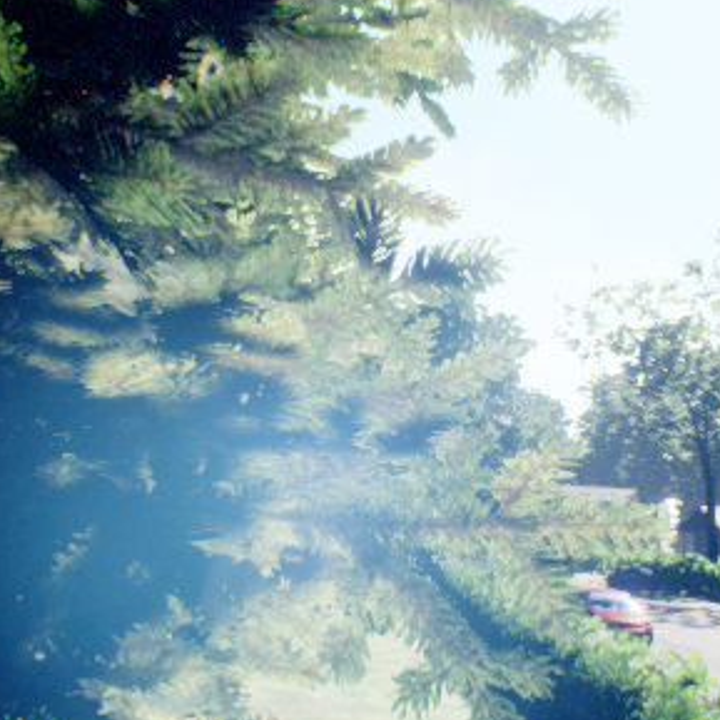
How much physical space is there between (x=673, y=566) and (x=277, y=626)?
54672 mm

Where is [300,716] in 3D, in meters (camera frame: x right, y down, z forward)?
(-0.98, 6.14, 13.53)

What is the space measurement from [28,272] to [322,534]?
5.14ft

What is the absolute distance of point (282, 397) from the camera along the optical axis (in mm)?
3357

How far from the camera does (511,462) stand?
370 centimetres

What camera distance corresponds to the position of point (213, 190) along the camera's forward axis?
12.9ft

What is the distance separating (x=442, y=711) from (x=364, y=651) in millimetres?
12270

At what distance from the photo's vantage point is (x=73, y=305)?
3.07 meters

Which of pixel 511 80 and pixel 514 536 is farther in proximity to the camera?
pixel 511 80

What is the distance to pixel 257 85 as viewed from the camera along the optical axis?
4035 millimetres

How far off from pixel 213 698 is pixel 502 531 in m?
1.46

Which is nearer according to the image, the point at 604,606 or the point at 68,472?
the point at 68,472

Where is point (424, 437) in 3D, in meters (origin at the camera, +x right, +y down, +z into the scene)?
(0.30, 0.35, 3.52)

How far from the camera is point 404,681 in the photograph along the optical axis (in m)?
3.22

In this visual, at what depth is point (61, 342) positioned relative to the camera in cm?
323

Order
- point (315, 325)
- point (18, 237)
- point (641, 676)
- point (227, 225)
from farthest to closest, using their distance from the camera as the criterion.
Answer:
point (641, 676) → point (227, 225) → point (18, 237) → point (315, 325)

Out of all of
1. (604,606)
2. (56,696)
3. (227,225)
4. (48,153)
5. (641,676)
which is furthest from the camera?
(604,606)

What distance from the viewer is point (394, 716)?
45.1 ft

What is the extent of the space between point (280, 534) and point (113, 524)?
0.73m

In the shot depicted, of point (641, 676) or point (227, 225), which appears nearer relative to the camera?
point (227, 225)

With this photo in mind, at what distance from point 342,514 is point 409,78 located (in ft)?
15.2

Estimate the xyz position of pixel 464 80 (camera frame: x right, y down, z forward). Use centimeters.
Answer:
(55, -142, 413)

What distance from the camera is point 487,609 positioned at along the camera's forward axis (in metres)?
20.1
